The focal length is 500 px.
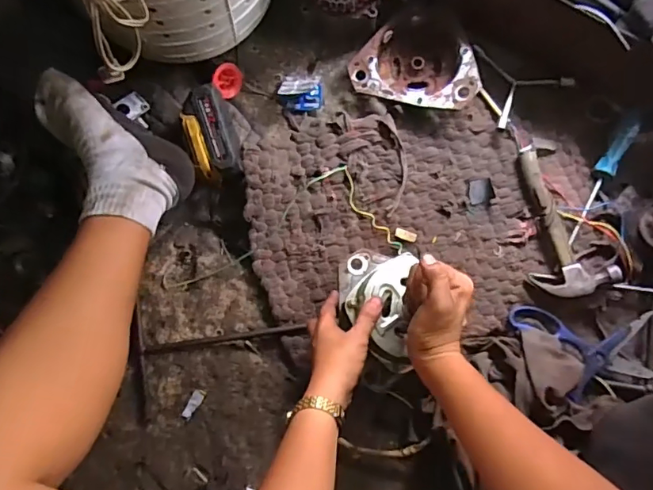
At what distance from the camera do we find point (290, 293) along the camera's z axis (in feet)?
2.161

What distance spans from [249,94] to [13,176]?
315 mm

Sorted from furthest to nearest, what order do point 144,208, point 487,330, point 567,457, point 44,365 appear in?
1. point 487,330
2. point 144,208
3. point 44,365
4. point 567,457

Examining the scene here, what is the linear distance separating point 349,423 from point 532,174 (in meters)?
0.406

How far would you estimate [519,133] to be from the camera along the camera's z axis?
676 millimetres

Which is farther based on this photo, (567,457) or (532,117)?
(532,117)

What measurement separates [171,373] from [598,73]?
0.708 meters

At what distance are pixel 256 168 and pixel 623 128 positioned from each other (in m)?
0.491

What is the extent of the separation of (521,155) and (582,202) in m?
0.105

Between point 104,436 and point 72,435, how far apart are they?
0.292 meters

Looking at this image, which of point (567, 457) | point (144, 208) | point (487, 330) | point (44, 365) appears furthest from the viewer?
point (487, 330)

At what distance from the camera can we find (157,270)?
0.677 meters

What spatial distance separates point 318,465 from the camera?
1.374ft

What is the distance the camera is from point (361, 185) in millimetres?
674

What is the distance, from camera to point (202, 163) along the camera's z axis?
2.002 ft

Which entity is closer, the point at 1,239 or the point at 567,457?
the point at 567,457

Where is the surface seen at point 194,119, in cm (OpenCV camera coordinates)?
(-16.2, -15.4, 60.7)

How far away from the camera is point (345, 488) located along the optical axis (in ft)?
2.137

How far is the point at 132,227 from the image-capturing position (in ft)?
1.684

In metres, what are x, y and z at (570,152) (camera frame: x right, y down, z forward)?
(0.335, -0.127, 0.680)

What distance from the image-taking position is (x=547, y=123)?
0.707 metres

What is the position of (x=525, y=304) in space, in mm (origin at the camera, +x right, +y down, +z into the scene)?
(263, 79, 654)
